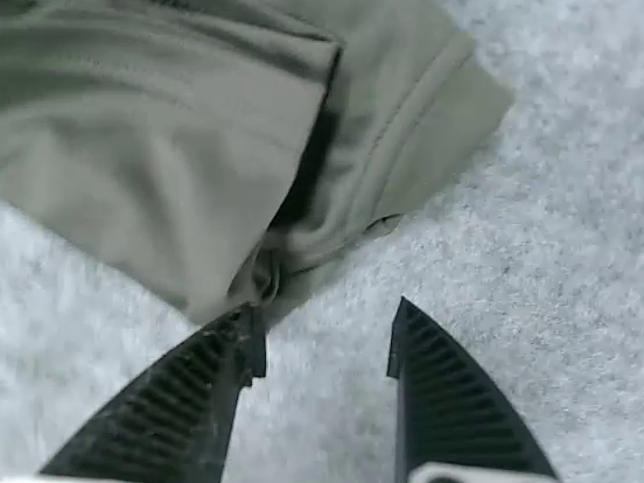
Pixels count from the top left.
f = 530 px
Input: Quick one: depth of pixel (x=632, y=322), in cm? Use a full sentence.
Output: The camera sees pixel (x=632, y=322) at a depth of 20.9cm.
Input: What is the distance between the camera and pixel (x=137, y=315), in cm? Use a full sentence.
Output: From the lens, pixel (x=137, y=315) is about 19.9cm away.
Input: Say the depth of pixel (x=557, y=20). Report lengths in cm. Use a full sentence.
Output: The range from the camera to pixel (x=557, y=20) is 16.9cm.
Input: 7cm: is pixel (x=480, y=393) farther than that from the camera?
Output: yes
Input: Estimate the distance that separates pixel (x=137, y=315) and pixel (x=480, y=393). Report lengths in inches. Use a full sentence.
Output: The direct distance between pixel (x=137, y=315) and pixel (x=480, y=393) works out to 5.5in.
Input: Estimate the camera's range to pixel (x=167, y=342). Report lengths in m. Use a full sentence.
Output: The distance from the camera to pixel (x=167, y=342) is 0.203m.
